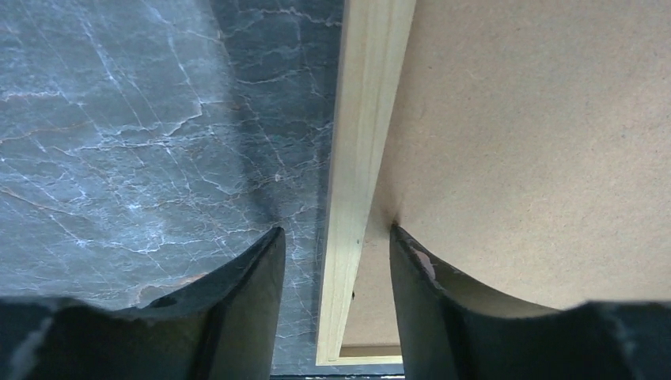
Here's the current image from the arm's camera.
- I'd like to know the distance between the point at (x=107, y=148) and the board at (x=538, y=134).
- roughly 14.9 cm
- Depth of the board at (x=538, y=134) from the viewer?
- roughly 11.5 cm
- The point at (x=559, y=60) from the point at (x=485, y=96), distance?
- roughly 2.2 cm
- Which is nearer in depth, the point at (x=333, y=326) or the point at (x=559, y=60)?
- the point at (x=559, y=60)
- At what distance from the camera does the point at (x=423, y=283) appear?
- roughly 8.5 cm
